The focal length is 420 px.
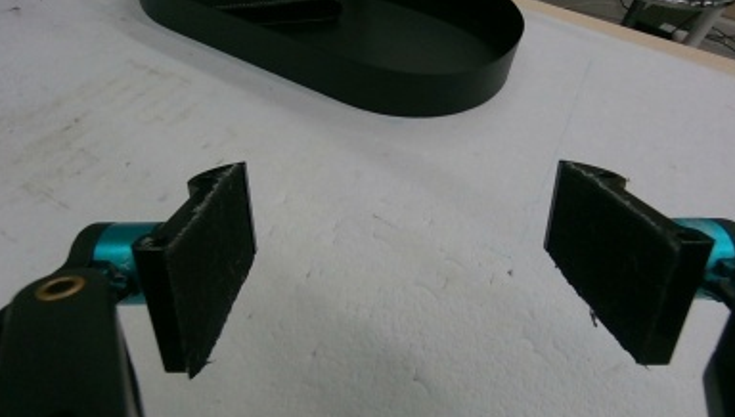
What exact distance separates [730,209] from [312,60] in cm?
23.7

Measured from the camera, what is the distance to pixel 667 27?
1731 millimetres

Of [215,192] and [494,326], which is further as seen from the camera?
[494,326]

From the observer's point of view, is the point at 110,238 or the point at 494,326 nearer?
the point at 110,238

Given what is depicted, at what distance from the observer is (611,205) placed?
3.49 inches

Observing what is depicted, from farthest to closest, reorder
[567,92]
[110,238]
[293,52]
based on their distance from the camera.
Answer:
[567,92] > [293,52] > [110,238]

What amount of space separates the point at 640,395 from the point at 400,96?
0.175 m

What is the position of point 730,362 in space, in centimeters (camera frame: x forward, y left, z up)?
(6.7, -5.9, -2.5)

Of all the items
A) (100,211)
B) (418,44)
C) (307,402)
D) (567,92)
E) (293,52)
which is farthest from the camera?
(418,44)

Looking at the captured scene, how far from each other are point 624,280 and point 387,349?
0.298 feet

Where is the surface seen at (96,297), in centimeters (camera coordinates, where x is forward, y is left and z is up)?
(6.2, 4.1, -1.3)

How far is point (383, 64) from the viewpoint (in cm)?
27.9

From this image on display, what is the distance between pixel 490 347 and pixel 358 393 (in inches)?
2.09

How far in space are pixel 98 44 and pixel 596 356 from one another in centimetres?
33.0

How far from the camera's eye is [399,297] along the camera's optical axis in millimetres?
168

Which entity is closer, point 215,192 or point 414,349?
point 215,192

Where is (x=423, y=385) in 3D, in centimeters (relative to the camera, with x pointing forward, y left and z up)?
(14.7, -2.0, -6.3)

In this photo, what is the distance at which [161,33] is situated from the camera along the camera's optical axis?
28.5 centimetres

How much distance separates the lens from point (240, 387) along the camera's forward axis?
0.464 feet

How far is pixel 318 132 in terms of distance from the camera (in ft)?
0.753

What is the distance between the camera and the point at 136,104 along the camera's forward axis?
0.770 ft

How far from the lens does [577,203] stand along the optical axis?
10.0 cm

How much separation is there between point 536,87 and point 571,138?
51mm
